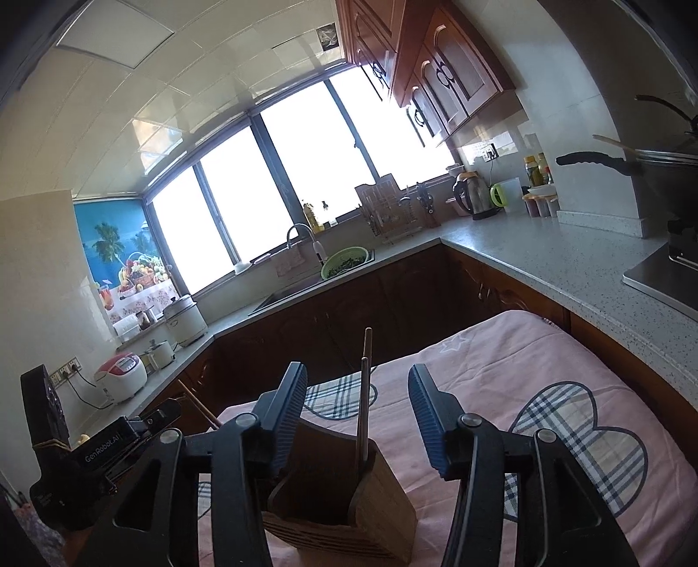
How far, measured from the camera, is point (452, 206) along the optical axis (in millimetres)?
1739

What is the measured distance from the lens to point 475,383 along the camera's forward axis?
0.352 meters

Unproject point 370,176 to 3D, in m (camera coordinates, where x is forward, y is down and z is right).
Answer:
(1.944, -0.957, 0.126)

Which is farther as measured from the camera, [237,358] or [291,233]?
[291,233]

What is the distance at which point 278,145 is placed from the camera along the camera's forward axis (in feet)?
6.041

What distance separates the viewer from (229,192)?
1.962 metres

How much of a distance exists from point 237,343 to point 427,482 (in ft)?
5.035

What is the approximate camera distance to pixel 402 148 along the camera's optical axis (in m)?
1.876

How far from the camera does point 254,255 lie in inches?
83.90

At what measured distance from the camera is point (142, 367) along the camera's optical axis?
104.6 centimetres

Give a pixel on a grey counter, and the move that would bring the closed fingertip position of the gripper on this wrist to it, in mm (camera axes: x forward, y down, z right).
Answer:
(567, 262), offset (304, -114, 451)

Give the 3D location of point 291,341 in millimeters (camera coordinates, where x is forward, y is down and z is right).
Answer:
(1538, 251, -369)

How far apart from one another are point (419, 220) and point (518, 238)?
1.147m

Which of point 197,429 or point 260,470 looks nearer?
point 260,470

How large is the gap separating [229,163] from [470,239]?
1981mm

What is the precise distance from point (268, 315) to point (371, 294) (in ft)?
1.968

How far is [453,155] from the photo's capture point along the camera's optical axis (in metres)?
1.871
